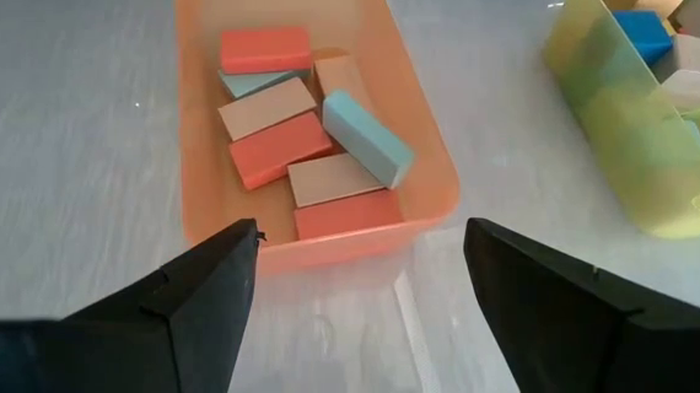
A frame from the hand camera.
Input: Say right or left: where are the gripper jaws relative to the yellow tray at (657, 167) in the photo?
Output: Left
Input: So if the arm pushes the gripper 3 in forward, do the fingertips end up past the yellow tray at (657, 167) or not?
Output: No
